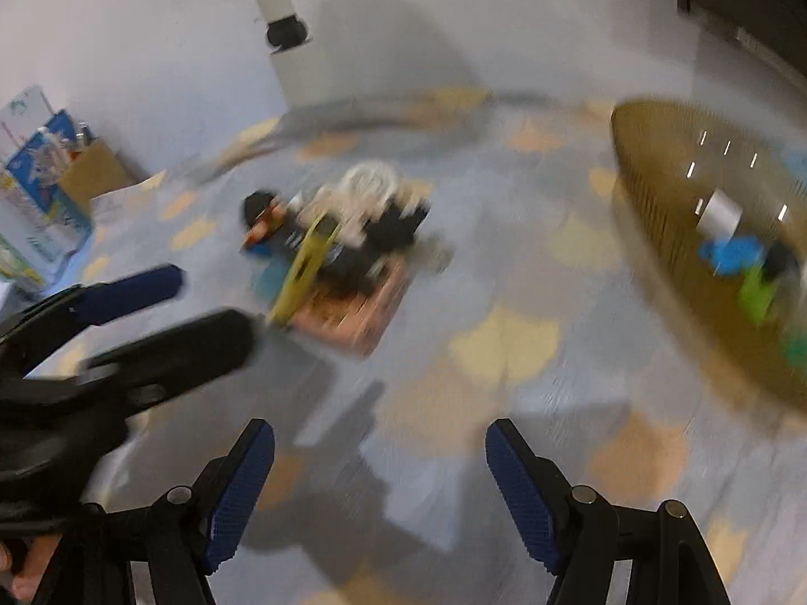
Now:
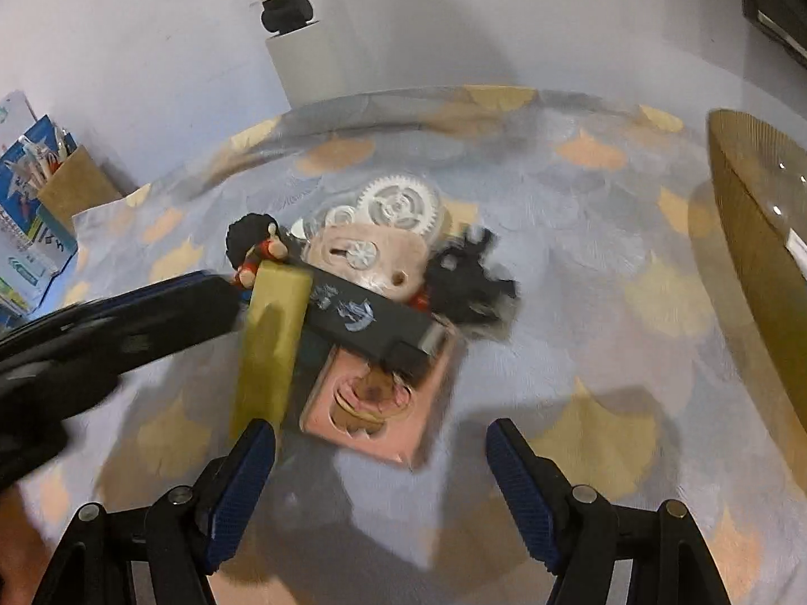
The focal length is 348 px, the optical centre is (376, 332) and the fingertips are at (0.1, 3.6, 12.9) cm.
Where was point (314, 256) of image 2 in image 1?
[306, 220]
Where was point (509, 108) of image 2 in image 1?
[467, 106]
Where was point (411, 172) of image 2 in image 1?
[382, 159]
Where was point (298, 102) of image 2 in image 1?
[295, 105]
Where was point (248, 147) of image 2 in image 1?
[254, 140]
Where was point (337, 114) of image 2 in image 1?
[327, 114]
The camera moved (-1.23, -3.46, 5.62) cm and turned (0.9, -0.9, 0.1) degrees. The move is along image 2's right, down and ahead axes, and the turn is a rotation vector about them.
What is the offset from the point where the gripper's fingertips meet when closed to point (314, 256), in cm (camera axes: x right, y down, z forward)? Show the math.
In image 1: (306, 220)
Lens distortion: too large to triangulate
Estimated depth ≈ 15.5 cm
Right of the camera ≈ -2.9 cm
Down from the camera ≈ -3.5 cm
From the fingertips = (right, down, depth) - fingertips = (-2.9, -3.5, 15.5) - (0.1, 3.6, 12.9) = (-3.0, -7.1, 2.6) cm
Between the fingers? no
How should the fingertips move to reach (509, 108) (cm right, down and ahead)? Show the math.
In image 1: (467, 106)
Lens distortion: too large to triangulate
Estimated depth ≈ 20.5 cm
Right of the camera ≈ 9.9 cm
Down from the camera ≈ -16.6 cm
From the fingertips = (right, down, depth) - fingertips = (9.9, -16.6, 20.5) - (0.1, 3.6, 12.9) = (9.8, -20.2, 7.6) cm
Between the fingers? no
